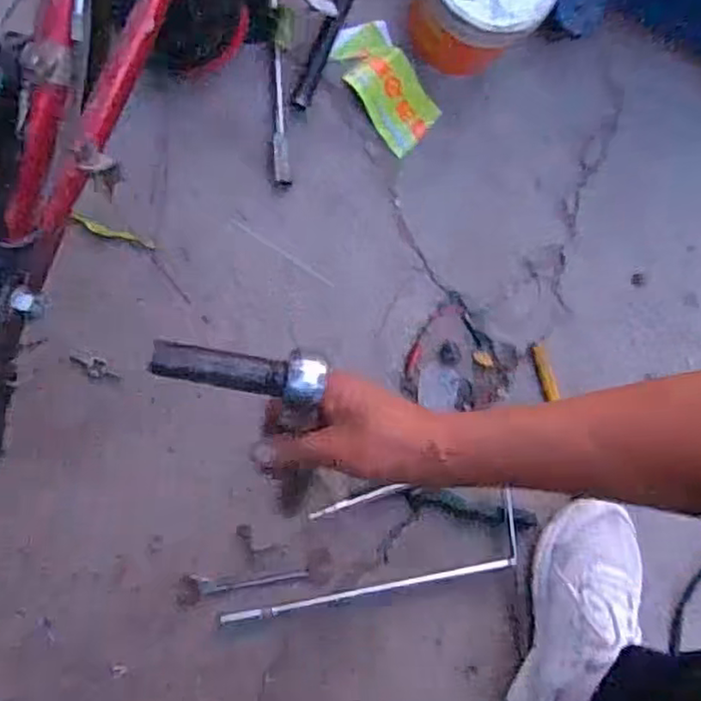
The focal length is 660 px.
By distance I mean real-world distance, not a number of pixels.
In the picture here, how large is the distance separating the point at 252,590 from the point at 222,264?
0.311 m

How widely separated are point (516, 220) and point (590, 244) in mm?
84

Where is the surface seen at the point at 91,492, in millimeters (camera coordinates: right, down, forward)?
(-243, 133, 608)

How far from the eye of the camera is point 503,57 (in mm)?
679

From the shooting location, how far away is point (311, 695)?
25.19 inches

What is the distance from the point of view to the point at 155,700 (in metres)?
0.604

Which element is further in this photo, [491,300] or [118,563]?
[491,300]

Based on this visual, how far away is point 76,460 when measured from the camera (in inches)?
23.74

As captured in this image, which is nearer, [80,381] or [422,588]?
[80,381]

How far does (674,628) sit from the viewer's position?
688 mm

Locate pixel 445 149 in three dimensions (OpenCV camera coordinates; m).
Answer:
(0.099, -0.210, 0.690)

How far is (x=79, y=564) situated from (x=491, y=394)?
0.432m

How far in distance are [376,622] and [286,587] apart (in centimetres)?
11.3

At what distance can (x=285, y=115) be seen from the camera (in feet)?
2.119

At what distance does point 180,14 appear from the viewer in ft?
1.979

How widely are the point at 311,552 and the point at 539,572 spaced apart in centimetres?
22.7

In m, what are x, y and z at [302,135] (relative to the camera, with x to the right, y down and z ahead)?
(-0.048, -0.215, 0.653)

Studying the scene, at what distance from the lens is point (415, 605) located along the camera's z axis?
67.2 cm

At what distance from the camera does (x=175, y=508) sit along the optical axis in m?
0.625

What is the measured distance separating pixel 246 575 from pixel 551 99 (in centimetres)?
58.3
